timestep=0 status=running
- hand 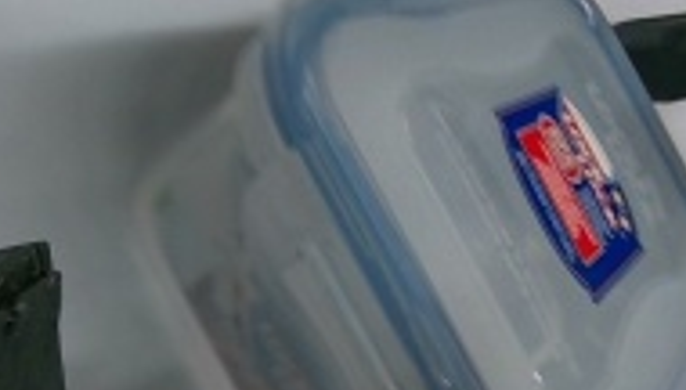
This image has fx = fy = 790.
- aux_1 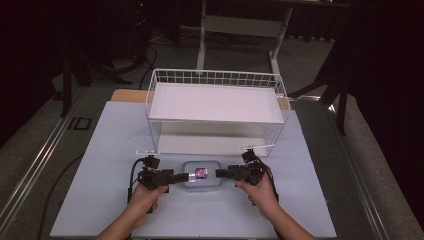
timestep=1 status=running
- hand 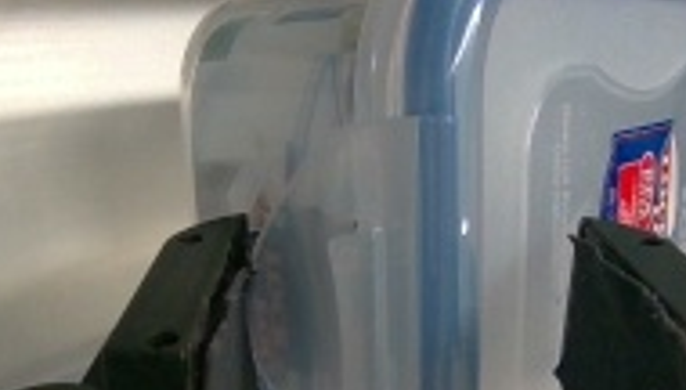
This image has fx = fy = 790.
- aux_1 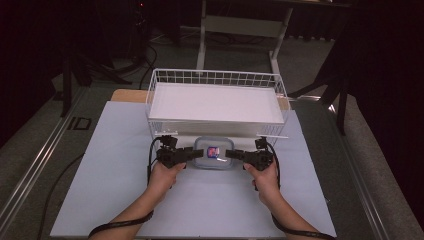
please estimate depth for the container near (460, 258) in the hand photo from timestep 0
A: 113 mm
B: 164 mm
A
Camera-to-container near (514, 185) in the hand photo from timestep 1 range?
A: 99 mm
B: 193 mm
A
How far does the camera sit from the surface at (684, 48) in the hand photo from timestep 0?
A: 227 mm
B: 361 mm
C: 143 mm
A
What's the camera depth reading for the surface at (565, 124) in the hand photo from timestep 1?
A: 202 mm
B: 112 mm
B
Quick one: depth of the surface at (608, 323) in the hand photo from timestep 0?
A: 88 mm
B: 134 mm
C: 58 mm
B
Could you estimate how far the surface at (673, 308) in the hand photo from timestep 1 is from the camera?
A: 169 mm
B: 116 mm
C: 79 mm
C
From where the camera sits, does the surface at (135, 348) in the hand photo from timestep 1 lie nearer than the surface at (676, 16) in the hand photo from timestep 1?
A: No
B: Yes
B
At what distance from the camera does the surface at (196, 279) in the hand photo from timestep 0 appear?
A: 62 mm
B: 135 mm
B
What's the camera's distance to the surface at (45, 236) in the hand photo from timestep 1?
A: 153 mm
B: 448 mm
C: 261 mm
A
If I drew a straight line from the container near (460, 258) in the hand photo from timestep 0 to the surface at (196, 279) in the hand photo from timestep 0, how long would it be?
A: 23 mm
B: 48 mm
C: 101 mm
B
